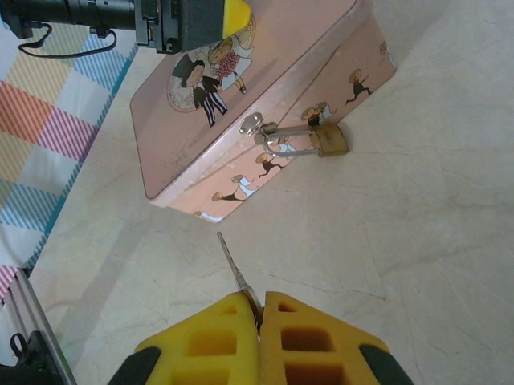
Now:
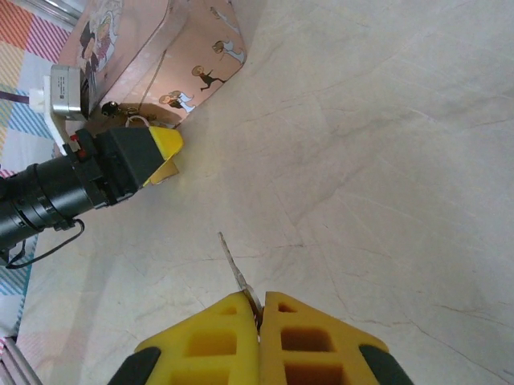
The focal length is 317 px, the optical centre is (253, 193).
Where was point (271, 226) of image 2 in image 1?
[352, 267]
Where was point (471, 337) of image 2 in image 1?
out of view
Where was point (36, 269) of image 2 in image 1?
[66, 215]
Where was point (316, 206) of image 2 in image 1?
[412, 266]
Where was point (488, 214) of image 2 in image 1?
out of view
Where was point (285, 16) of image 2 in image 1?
[421, 57]
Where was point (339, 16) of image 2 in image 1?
[488, 79]
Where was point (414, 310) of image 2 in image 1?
out of view
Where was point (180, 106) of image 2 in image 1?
moved
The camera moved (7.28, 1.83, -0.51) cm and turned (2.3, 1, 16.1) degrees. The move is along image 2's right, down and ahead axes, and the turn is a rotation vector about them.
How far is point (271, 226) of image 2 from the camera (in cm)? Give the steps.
Match in image 1: (352, 267)
Lens distortion: small
Corrected for the turn = (352, 267) rotated by (-2.3, -1, -16.1) degrees = (365, 250)
Parallax in x = 365 − 271 = 94 px
Pixels from centre = 365 − 253 = 112 px
Depth = (focal length × move right − pixels from centre × move ahead) ÷ parallax = (317 × 7.28 − 112 × (-0.51)) ÷ 94 = (2307.76 − (-57.12)) ÷ 94 = 2364.88 ÷ 94 = 25.2 cm
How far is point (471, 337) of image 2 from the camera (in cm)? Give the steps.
Match in image 1: out of view, so can't triangulate
Estimated depth ≈ 15.4 cm
